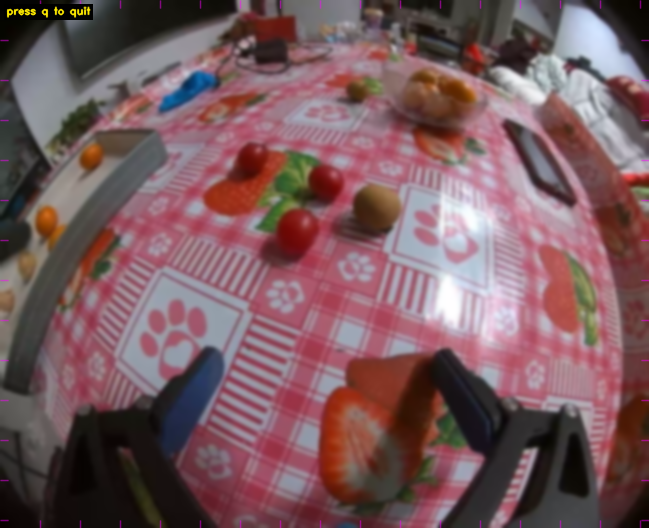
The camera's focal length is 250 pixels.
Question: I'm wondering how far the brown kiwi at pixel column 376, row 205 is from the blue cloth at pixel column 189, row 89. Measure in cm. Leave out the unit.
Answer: 37.7

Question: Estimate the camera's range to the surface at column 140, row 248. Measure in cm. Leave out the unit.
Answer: 13.9

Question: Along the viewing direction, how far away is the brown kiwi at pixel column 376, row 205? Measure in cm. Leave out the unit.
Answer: 12.7

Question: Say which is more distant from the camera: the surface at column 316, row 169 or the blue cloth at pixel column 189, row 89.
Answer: blue cloth at pixel column 189, row 89

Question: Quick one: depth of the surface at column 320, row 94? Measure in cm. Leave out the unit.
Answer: 24.2

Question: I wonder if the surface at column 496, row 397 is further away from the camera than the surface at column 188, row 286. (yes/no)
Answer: no

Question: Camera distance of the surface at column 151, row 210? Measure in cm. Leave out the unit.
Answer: 15.4

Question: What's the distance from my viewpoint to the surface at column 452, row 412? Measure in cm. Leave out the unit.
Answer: 8.0

